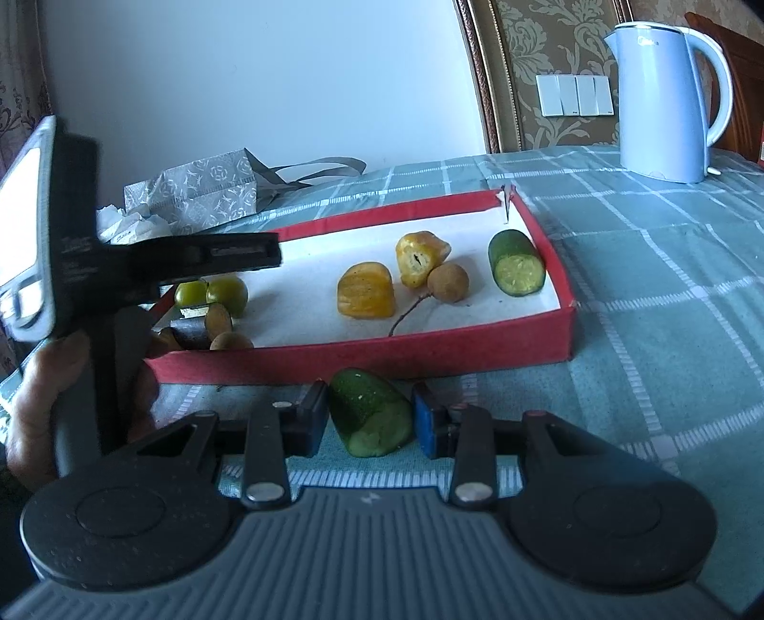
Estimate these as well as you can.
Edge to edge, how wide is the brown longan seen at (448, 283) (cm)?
~2.8 cm.
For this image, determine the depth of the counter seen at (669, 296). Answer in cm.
~17.8 cm.
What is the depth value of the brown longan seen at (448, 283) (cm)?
~22.3 cm.
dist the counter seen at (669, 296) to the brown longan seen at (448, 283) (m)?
~0.161 m.
